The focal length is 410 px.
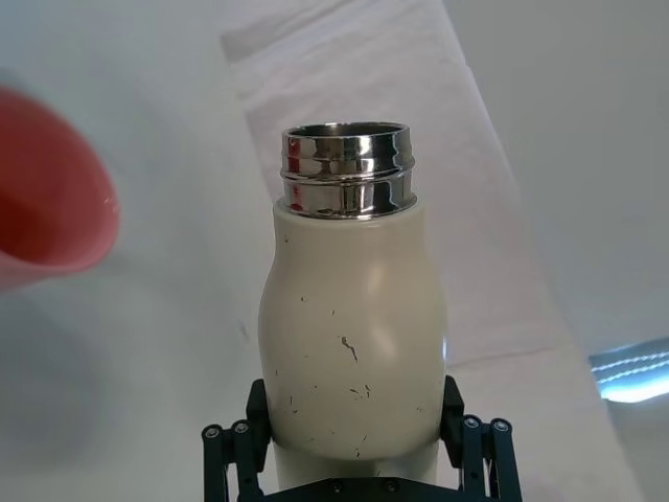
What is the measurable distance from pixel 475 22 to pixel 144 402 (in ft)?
2.427

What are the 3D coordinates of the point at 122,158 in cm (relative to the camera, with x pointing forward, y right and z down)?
(30.9, -16.3, -7.5)

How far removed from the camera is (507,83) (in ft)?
2.289

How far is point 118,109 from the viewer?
0.324 meters

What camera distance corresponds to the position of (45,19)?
0.285 metres

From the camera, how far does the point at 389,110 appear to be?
0.578 metres

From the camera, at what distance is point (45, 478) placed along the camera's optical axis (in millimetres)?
184

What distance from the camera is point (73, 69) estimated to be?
0.958 feet

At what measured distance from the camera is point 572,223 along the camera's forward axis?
693 millimetres

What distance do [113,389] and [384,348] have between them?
18.1cm

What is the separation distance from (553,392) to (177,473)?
0.447m

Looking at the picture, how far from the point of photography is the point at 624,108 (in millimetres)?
647

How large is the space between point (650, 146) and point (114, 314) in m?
0.773

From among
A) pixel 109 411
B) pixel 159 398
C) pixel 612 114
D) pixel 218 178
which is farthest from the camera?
pixel 612 114

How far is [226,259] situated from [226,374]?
4.53 inches

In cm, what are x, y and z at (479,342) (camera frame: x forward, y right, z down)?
(52.9, 18.2, 10.9)

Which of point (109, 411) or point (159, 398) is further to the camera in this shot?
point (159, 398)

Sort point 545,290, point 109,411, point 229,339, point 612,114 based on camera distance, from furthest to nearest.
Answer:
1. point 612,114
2. point 545,290
3. point 229,339
4. point 109,411

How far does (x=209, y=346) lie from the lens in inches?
12.86

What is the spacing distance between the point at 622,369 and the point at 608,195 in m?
0.291

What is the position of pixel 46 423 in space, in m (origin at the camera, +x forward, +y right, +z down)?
(0.192, -0.138, 0.078)

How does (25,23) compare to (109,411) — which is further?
(25,23)
